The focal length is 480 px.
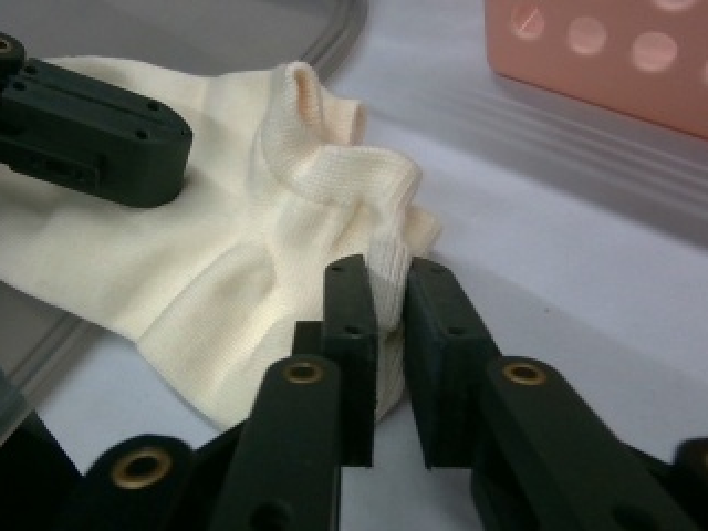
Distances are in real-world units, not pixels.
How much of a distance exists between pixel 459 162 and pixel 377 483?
0.280 feet

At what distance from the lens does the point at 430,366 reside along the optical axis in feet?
0.249

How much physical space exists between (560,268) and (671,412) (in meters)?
0.037

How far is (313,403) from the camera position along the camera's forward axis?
6.2 centimetres

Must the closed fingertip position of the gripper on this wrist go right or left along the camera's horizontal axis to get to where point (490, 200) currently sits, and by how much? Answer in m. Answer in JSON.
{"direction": "right", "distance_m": 0.030}

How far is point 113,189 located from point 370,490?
0.087 meters

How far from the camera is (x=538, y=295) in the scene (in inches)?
4.43

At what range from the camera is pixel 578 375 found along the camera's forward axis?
103 mm

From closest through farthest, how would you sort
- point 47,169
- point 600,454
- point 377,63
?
point 600,454, point 47,169, point 377,63

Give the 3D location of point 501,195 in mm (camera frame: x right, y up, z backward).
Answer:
(39, 18, -127)

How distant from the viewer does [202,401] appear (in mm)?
97

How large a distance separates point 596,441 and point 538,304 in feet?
0.194

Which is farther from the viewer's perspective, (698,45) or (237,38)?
(237,38)

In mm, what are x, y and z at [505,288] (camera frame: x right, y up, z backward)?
(36, -6, -115)

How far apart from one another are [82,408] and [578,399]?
0.391 ft

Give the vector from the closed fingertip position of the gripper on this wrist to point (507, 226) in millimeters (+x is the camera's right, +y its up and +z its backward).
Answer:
(33, 18, -10)

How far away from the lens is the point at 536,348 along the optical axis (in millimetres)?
107

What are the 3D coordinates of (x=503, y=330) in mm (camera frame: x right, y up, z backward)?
(34, -15, -110)

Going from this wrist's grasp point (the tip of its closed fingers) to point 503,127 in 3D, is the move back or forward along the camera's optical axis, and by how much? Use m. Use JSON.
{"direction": "forward", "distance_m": 0.025}

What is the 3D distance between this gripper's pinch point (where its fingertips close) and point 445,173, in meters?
0.045

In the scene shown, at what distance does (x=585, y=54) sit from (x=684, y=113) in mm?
27

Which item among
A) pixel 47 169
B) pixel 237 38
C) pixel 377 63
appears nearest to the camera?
pixel 47 169

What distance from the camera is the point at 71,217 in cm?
11.4

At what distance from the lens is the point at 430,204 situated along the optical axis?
0.130 m

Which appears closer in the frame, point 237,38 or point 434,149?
point 434,149

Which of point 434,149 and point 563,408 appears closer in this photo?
point 563,408

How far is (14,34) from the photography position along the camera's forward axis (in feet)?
0.741
